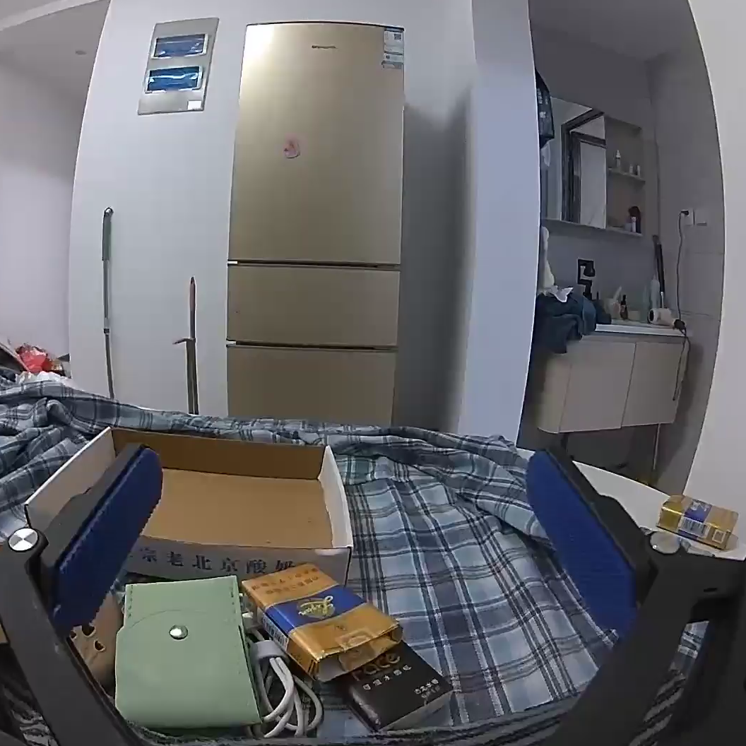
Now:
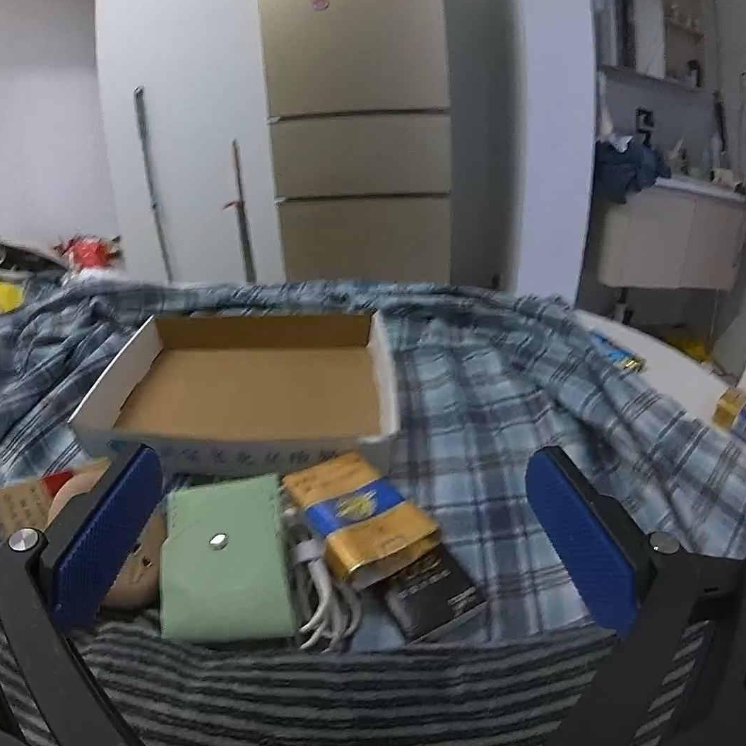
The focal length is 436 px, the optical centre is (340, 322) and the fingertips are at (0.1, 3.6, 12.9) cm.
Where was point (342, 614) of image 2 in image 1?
[304, 709]
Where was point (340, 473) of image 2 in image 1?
[299, 580]
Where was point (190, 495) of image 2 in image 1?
[147, 588]
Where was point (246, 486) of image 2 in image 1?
[207, 583]
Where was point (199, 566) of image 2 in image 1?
[156, 654]
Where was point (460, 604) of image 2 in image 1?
[427, 693]
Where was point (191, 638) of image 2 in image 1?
[146, 723]
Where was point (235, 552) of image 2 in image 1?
[195, 643]
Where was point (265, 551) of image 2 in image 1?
[226, 643]
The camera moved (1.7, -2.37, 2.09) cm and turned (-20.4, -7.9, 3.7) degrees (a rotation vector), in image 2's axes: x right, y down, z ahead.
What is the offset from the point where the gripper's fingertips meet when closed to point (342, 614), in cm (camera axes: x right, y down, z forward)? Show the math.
Same point in image 1: (304, 709)
Lens distortion: too large to triangulate
Estimated depth ≈ 19.1 cm
Right of the camera ≈ 0.1 cm
Down from the camera ≈ 15.3 cm
From the fingertips = (right, down, depth) − fingertips = (0.1, 15.3, 19.1) − (0.1, 3.6, 12.9) = (0.0, 11.7, 6.2) cm
Would the fingertips close on that exact spot? no
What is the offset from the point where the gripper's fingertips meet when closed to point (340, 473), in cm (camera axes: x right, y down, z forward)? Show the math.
Same point in image 1: (299, 580)
Lens distortion: too large to triangulate
Estimated depth ≈ 24.9 cm
Right of the camera ≈ 0.0 cm
Down from the camera ≈ 9.0 cm
From the fingertips = (right, down, depth) − fingertips = (0.0, 9.0, 24.9) − (0.1, 3.6, 12.9) = (-0.1, 5.4, 12.0) cm
Would the fingertips close on that exact spot? no
